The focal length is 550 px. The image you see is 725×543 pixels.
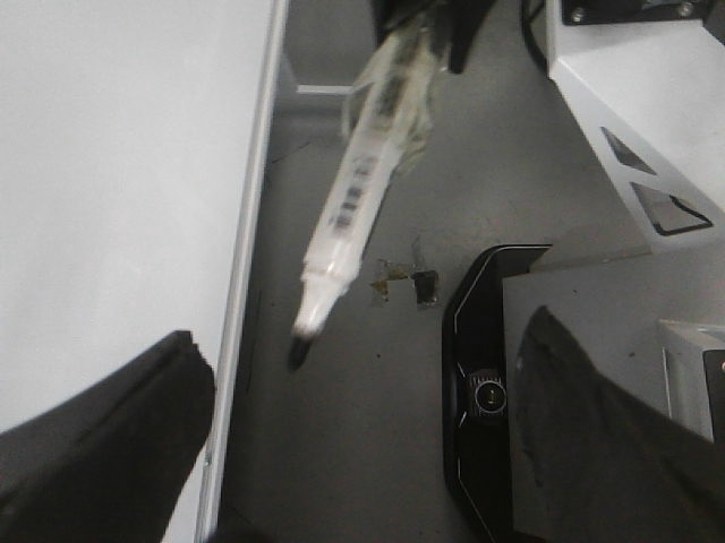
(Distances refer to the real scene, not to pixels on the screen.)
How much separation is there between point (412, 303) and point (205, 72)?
752 mm

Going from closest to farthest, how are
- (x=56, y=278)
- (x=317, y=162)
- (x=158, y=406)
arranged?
(x=158, y=406) → (x=56, y=278) → (x=317, y=162)

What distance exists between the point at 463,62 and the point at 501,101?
1093 mm

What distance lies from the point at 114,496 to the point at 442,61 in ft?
0.47

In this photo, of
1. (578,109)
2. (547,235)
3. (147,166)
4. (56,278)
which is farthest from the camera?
(547,235)

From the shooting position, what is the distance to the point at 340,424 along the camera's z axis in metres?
1.06

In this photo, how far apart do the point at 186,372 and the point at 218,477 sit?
1.157 feet

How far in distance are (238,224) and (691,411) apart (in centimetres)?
40.7

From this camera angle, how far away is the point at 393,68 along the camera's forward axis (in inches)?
6.29

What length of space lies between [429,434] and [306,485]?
0.815 feet

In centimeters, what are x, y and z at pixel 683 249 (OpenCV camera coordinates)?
(28.9, 0.3, 50.6)

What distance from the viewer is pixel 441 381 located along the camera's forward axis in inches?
41.95

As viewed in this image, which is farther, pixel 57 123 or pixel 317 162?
pixel 317 162

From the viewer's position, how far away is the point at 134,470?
0.276ft

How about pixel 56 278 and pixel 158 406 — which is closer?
pixel 158 406

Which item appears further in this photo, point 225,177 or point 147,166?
point 225,177

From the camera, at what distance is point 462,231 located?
1139 millimetres

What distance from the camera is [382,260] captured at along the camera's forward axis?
1137 mm

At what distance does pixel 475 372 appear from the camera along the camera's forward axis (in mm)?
910

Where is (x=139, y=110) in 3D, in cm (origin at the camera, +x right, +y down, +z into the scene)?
(-15.4, -9.4, 38.6)

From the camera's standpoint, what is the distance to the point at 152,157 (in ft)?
1.28

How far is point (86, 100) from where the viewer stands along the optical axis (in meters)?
0.36

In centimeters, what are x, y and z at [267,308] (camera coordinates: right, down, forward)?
(-19.4, 12.6, 112.9)
